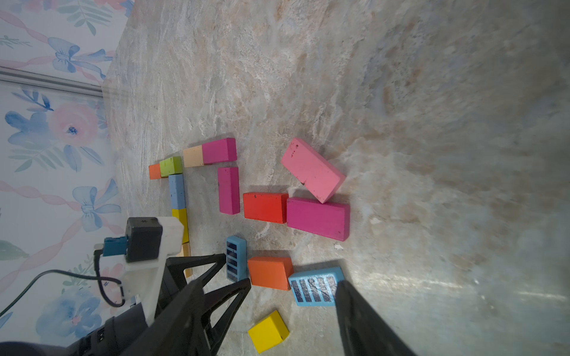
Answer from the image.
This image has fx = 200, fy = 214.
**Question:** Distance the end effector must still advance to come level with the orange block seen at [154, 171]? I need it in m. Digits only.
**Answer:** 0.323

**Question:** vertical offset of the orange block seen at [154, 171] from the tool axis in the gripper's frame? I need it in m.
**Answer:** down by 0.091

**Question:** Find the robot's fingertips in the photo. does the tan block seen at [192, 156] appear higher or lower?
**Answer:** higher

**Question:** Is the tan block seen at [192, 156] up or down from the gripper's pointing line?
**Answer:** down

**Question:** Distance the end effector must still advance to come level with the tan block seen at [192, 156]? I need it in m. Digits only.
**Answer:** 0.241

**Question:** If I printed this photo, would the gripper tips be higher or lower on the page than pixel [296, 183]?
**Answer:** lower

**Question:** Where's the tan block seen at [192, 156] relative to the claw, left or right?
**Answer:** left

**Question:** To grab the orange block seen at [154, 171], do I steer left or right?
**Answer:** left

